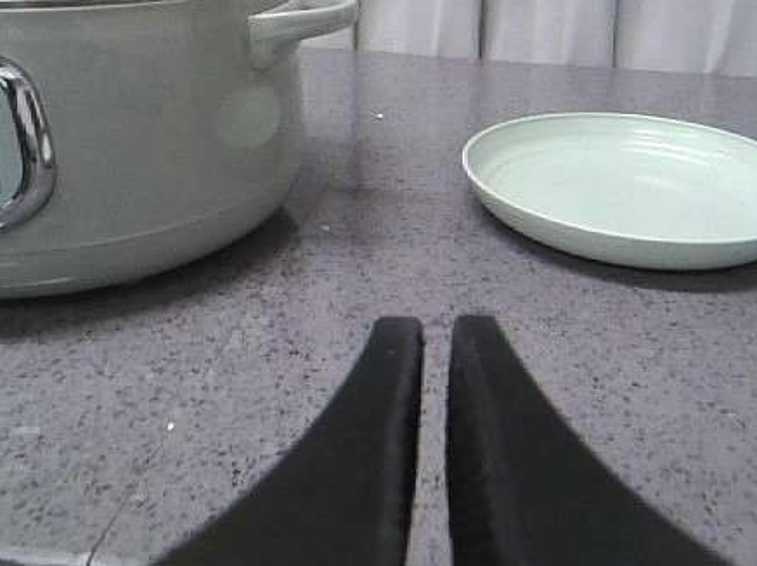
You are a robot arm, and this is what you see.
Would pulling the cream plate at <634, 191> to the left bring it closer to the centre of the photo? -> yes
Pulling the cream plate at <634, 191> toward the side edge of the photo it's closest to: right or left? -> right
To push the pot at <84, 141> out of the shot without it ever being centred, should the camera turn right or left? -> right
